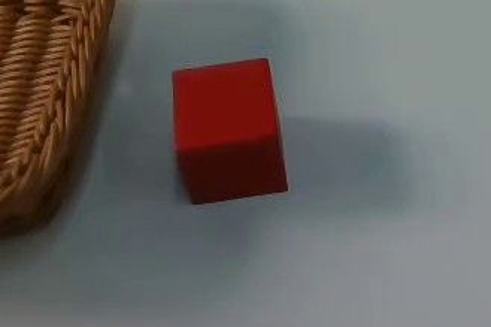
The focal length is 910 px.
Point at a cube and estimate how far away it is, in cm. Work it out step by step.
Location: (229, 151)
Edge pixels: (216, 64), (235, 197)
Apparent size = sqrt((235 - 216)^2 + (197 - 64)^2) = 134 px
True size ≈ 6.7 cm
Depth = focal length * true size / apparent size = 910 * 6.7 / 134 = 45.5 cm
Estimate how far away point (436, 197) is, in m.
0.445
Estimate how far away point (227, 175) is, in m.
0.439
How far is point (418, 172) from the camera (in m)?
0.457
